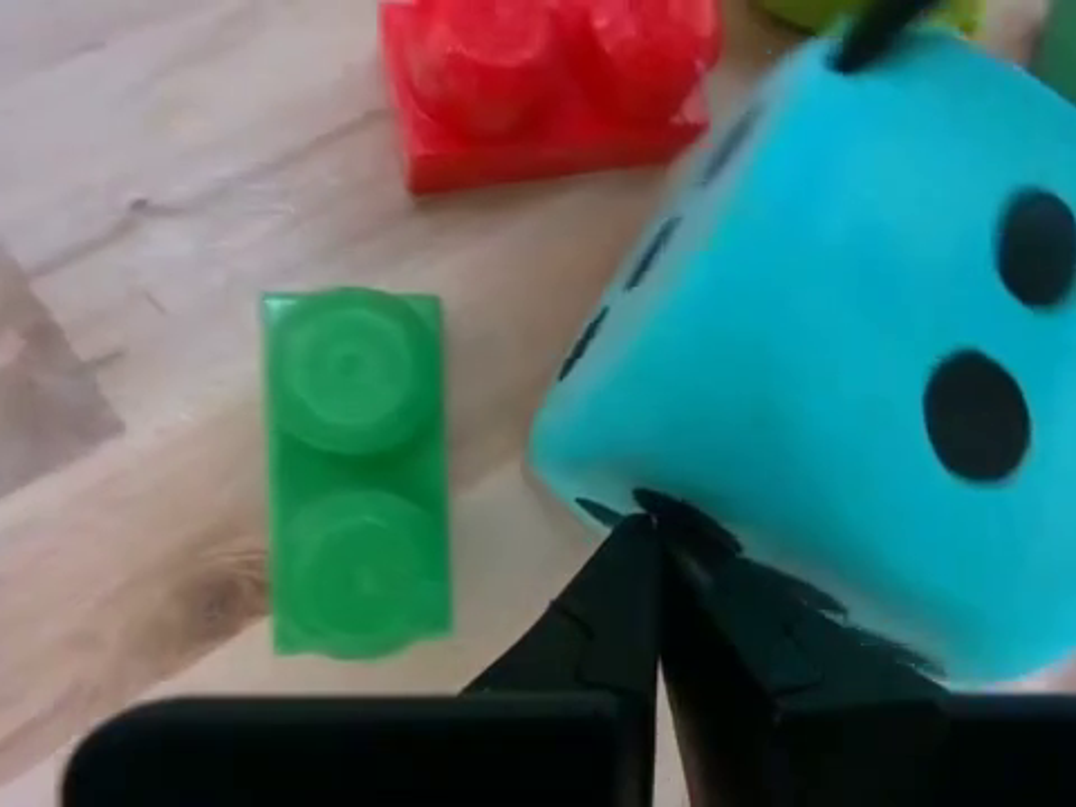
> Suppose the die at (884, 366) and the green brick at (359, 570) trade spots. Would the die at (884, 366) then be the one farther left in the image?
Yes
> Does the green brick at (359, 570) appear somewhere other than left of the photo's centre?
No
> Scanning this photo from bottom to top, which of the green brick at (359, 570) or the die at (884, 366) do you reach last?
The die
